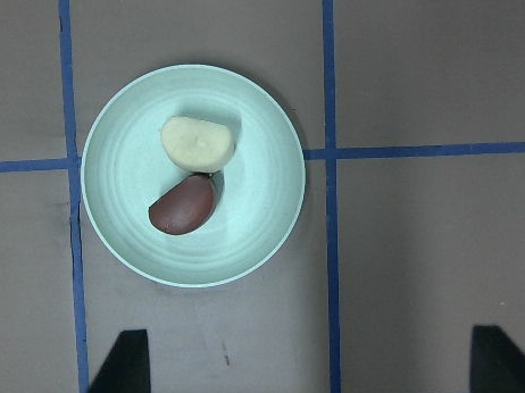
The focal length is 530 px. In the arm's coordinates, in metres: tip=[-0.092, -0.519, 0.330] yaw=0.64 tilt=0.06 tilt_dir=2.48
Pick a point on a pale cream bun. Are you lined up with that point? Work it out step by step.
Pale cream bun: at (198, 142)
Where the gripper would land: (284, 196)
Gap right in the picture ≈ -0.074 m
Gap up in the picture ≈ 0.051 m
Picture right, in the arm's axes = (cos(yaw), sin(yaw)) = (cos(0.64), sin(0.64)) = (0.802, 0.597)
Picture up, in the arm's axes = (-sin(yaw), cos(yaw)) = (-0.597, 0.802)
Move = gap right × picture right + gap up × picture up = -0.074 × (0.802, 0.597) + 0.051 × (-0.597, 0.802) = (-0.090, -0.003) m
New position = tip + move = (-0.092, -0.519) + (-0.090, -0.003) = (-0.182, -0.522) m
Length of the move = √((-0.090)² + (-0.003)²) = 0.090 m
Lined up (within 0.02 m)? 0.090 ≥ 0.02, so no
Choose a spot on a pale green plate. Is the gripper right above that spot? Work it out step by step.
Pale green plate: at (269, 184)
Where the gripper would land: (284, 196)
Gap right in the picture ≈ -0.014 m
Gap up in the picture ≈ 0.010 m
Picture right, in the arm's axes = (cos(yaw), sin(yaw)) = (cos(0.64), sin(0.64)) = (0.802, 0.597)
Picture up, in the arm's axes = (-sin(yaw), cos(yaw)) = (-0.597, 0.802)
Move = gap right × picture right + gap up × picture up = -0.014 × (0.802, 0.597) + 0.010 × (-0.597, 0.802) = (-0.017, 0.000) m
New position = tip + move = (-0.092, -0.519) + (-0.017, 0.000) = (-0.109, -0.519) m
Length of the move = √((-0.017)² + 0.000²) = 0.017 m
Lined up (within 0.02 m)? 0.017 < 0.02, so yes
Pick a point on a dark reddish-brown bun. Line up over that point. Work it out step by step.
Dark reddish-brown bun: at (182, 205)
Where the gripper would land: (284, 196)
Gap right in the picture ≈ -0.089 m
Gap up in the picture ≈ -0.002 m
Picture right, in the arm's axes = (cos(yaw), sin(yaw)) = (cos(0.64), sin(0.64)) = (0.802, 0.597)
Picture up, in the arm's axes = (-sin(yaw), cos(yaw)) = (-0.597, 0.802)
Move = gap right × picture right + gap up × picture up = -0.089 × (0.802, 0.597) + (-0.002) × (-0.597, 0.802) = (-0.070, -0.055) m
New position = tip + move = (-0.092, -0.519) + (-0.070, -0.055) = (-0.162, -0.574) m
Length of the move = √((-0.070)² + (-0.055)²) = 0.089 m
Lined up to begin with (within 0.02 m)? 0.089 ≥ 0.02, so no
